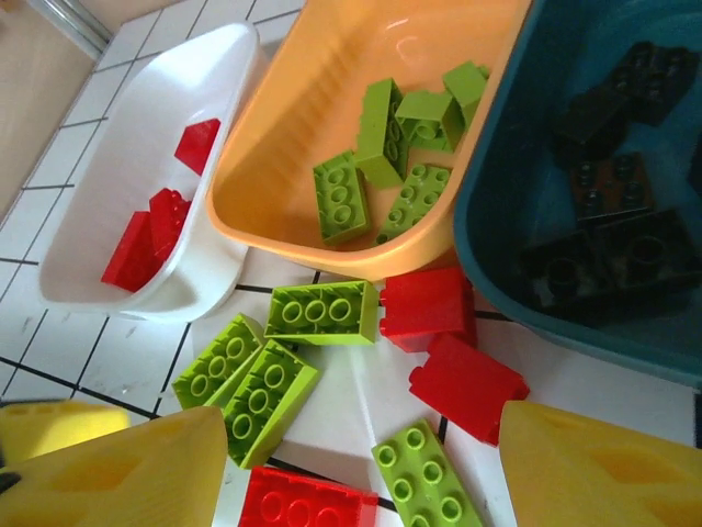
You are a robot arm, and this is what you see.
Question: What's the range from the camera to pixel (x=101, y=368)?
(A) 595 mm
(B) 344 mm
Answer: (B) 344 mm

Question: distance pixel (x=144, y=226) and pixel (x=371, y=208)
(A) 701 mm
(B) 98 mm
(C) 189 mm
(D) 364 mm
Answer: (C) 189 mm

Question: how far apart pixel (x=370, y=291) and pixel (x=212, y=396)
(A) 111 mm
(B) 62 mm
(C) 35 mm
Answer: (A) 111 mm

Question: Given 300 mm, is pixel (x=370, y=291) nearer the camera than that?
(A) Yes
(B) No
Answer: (A) Yes

